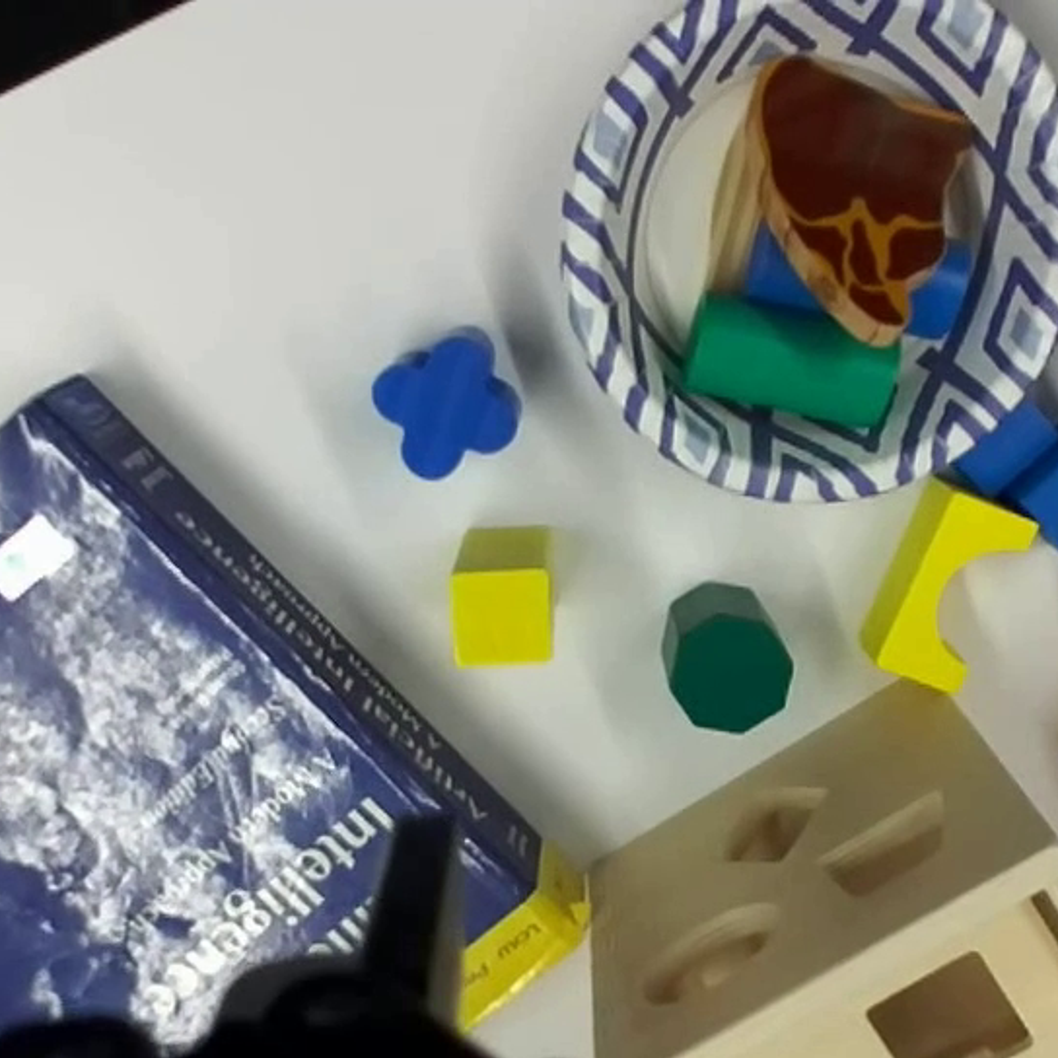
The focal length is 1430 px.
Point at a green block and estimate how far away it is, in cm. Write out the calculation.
Location: (778, 356)
Edge pixels: (692, 340), (895, 383)
Size in the image = √((895 - 692)² + (383 - 340)²) = 208 px
Real size ≈ 6.2 cm
Distance = focal length · real size / size in the image = 1430 · 6.2 / 208 = 42.6 cm
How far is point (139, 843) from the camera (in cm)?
46.4
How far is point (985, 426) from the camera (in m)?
0.43
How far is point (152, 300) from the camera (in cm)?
45.2
